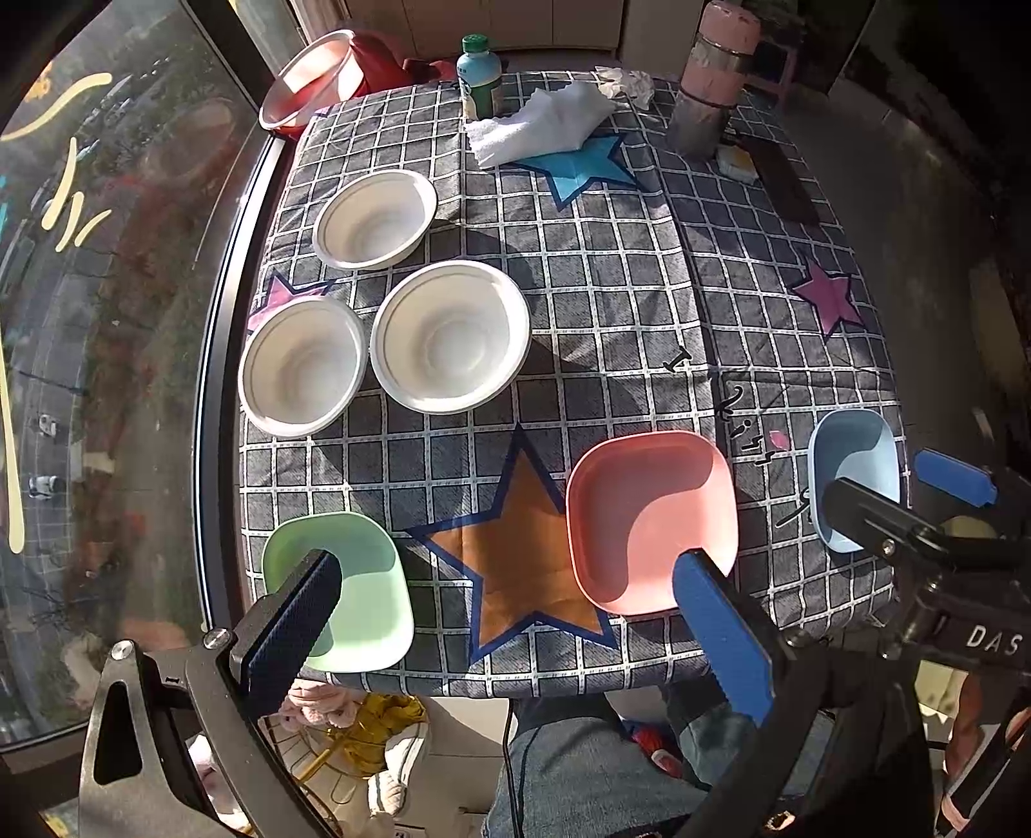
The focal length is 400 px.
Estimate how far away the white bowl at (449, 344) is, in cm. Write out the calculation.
Real size ≈ 13.6 cm
Edge pixels: (375, 374), (524, 300)
Apparent size = √((524 - 375)² + (374 - 300)²) = 166 px
Depth = focal length · real size / apparent size = 400 · 13.6 / 166 = 32.8 cm
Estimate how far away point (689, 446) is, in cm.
33.5
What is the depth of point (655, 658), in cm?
31.5
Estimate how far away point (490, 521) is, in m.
0.36
